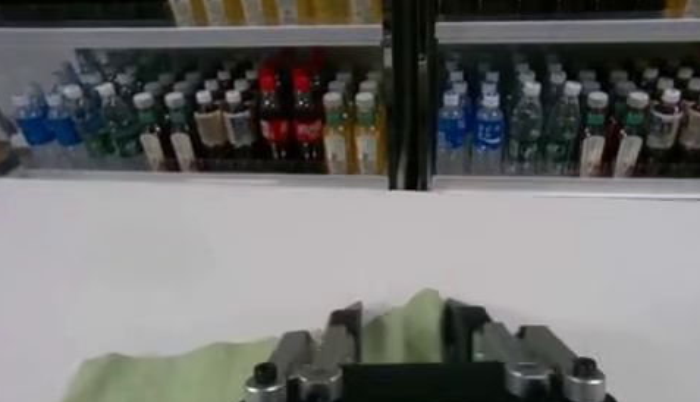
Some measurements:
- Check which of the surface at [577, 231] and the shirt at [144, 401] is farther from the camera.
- The more distant is the surface at [577, 231].
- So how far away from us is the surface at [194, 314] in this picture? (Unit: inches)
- Estimated at 9.8 in.
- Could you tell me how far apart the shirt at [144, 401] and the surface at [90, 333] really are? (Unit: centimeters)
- Somewhere around 5.6 cm.
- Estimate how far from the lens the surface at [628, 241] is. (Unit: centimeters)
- The depth is 26.2 cm.
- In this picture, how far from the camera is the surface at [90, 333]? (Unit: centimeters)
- Roughly 24.7 cm.
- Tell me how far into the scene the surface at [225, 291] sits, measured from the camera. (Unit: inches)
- Its depth is about 10.3 in.
